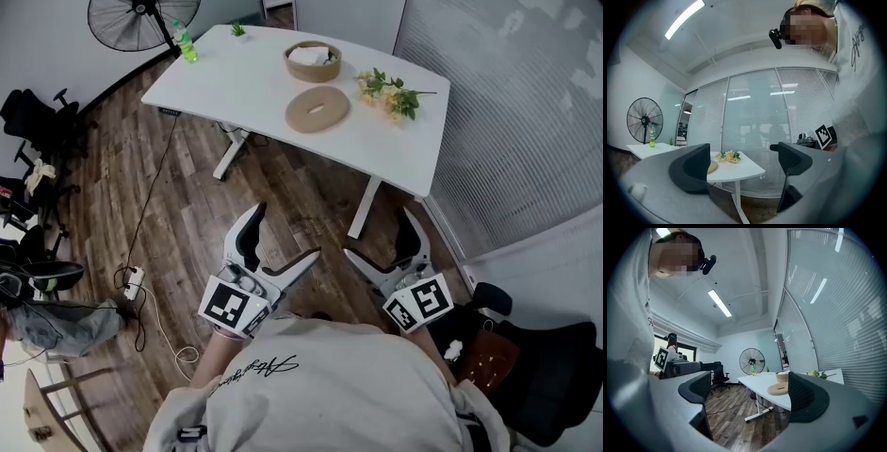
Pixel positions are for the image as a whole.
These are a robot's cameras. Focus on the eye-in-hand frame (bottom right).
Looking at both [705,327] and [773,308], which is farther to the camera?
[705,327]

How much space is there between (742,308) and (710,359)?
295.2 cm

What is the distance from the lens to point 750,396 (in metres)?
1.609

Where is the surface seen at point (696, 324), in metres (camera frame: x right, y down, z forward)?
(-2.172, -0.656, 2.346)

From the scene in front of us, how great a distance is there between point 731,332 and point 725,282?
91.17 inches

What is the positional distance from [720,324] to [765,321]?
8.592 ft

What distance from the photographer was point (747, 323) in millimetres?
3426

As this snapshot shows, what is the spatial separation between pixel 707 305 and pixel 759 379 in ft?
10.187

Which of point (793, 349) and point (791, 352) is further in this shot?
point (791, 352)

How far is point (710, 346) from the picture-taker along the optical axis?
3.158m

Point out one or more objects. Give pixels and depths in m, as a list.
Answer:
- lid (778, 390): 0.392 m
- tub (783, 376): 0.534 m

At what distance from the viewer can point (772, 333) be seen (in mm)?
2925

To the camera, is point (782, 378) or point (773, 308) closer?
point (782, 378)

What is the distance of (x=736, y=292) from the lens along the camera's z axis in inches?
85.06

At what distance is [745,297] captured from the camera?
244.6cm

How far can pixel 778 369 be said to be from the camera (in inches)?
96.40

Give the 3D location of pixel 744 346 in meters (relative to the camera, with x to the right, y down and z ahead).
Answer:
(-0.135, 0.296, 3.054)

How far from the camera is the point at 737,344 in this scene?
124.58 inches
